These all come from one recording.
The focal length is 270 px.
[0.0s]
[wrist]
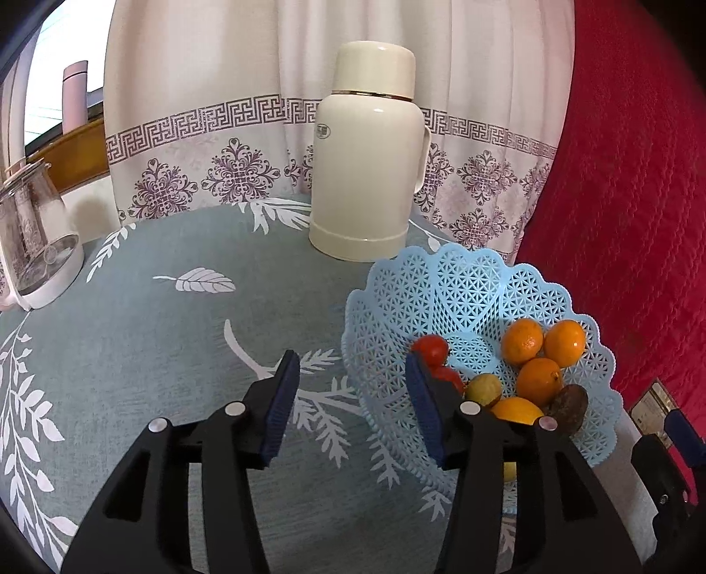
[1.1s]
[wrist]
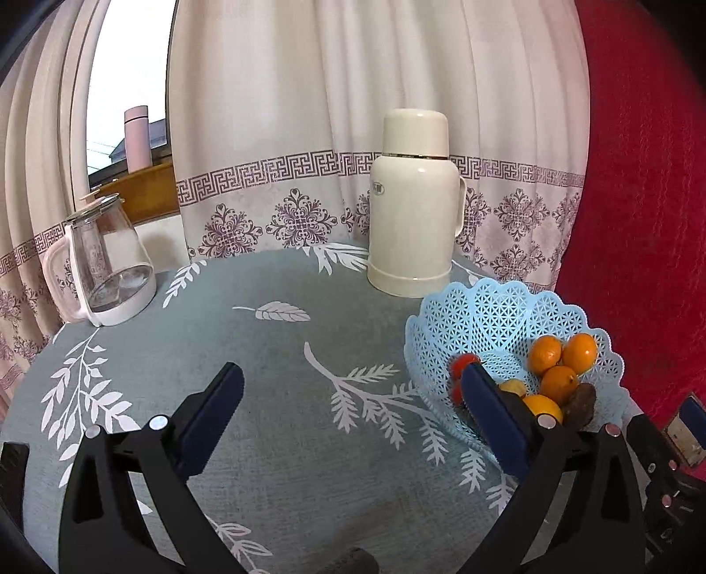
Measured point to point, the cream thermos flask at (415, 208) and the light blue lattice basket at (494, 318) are 158 millimeters apart.
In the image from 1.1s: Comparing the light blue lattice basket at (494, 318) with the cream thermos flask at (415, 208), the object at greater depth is the cream thermos flask.
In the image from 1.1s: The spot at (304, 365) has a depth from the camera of 249 millimeters.
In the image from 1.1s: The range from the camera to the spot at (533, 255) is 745 millimeters.
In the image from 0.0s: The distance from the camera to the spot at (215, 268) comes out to 266 millimeters.
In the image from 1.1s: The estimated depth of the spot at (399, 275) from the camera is 352 millimeters.
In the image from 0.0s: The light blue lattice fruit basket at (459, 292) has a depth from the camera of 231 millimeters.
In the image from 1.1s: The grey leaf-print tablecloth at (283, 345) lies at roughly 275 millimeters from the camera.
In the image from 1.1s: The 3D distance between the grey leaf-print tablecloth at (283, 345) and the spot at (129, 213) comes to 522 millimeters.
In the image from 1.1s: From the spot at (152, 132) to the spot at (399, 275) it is 713 millimeters.
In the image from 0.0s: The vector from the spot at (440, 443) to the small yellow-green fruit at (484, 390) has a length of 103 millimeters.
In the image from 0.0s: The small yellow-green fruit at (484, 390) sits 149 millimeters from the camera.
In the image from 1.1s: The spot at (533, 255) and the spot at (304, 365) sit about 835 millimeters from each other.
